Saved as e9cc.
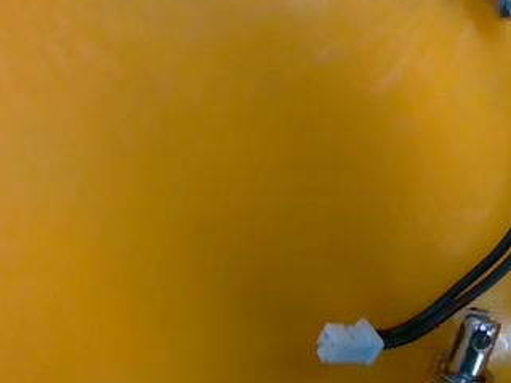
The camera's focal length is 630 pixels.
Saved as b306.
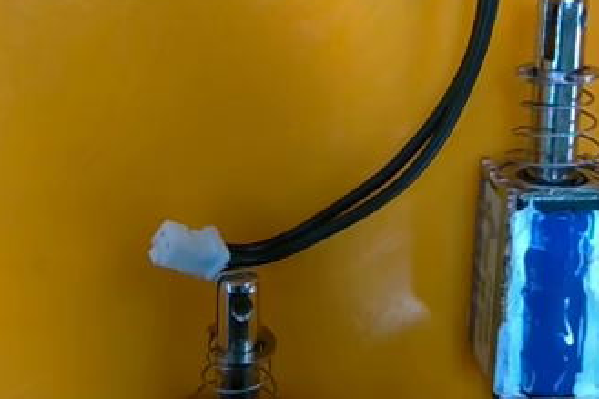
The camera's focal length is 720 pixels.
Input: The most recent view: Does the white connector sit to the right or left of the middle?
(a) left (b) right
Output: a
